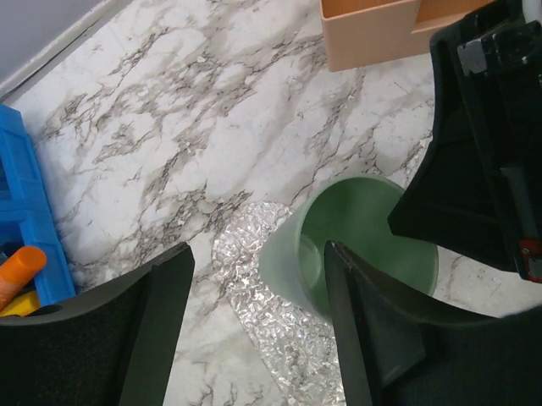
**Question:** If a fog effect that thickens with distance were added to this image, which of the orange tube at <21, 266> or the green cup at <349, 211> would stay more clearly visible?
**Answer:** the green cup

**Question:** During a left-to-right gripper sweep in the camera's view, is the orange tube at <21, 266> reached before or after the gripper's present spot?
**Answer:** before

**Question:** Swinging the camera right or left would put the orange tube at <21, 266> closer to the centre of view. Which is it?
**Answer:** left

